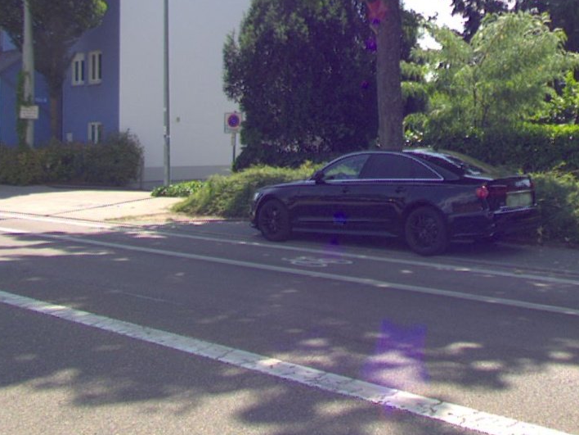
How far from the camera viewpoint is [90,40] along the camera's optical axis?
3192 cm

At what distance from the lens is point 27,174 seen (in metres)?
28.1

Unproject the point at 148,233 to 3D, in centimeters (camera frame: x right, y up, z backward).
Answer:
(-252, -24, -1506)

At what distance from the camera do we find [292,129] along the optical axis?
21.9 meters

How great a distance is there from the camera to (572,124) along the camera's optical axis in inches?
796

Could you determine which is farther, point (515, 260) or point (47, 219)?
point (47, 219)

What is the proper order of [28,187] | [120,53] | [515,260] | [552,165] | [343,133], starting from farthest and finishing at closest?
1. [120,53]
2. [28,187]
3. [343,133]
4. [552,165]
5. [515,260]

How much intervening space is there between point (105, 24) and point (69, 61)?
2.90m

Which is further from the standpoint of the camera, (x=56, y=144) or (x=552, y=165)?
(x=56, y=144)

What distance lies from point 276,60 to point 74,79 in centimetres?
1482

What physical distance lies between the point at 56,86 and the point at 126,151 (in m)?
3.36

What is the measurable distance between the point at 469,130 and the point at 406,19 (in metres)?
3.90

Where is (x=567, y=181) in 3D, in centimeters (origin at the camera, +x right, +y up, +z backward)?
(487, 60, -1398)

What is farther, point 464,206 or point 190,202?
point 190,202

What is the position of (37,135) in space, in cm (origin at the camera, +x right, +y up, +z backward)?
(-1003, 324, -3326)

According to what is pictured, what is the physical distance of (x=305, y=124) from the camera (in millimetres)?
21340

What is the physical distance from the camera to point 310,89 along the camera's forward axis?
20813 mm

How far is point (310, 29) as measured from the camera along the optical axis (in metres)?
20.9

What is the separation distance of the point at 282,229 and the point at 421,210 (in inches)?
106

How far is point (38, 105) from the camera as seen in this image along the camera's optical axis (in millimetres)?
28744

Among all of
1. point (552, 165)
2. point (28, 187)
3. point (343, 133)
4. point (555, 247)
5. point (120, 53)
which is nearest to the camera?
point (555, 247)

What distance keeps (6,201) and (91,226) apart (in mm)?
8607

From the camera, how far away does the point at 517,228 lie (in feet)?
35.8
